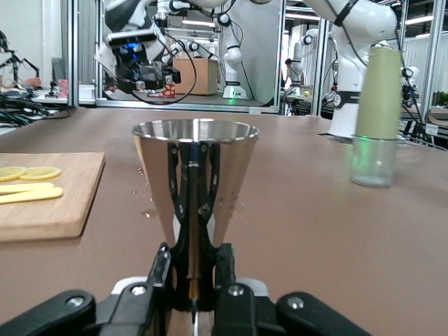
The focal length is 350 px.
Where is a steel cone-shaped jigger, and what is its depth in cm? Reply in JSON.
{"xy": [195, 158], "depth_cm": 11.3}
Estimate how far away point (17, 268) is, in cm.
29.9
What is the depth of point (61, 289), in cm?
27.3
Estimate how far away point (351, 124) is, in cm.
105.8
